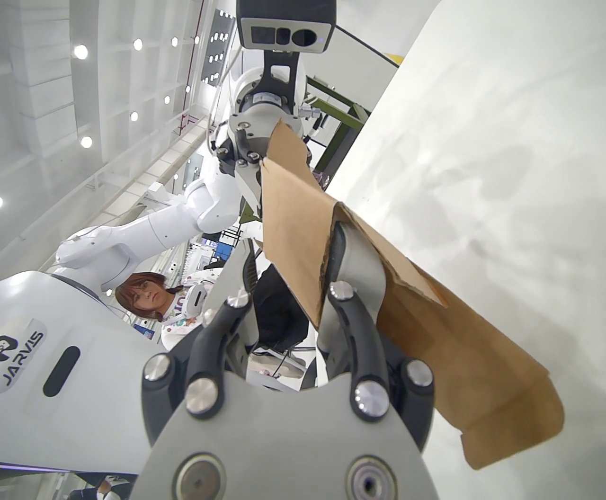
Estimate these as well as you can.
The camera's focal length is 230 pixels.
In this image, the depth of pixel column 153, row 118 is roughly 214.2in.
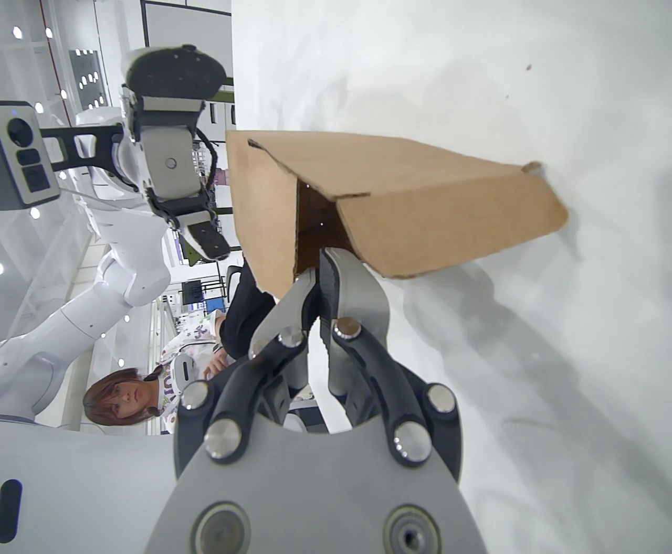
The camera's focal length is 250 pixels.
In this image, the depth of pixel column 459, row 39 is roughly 3.7in.
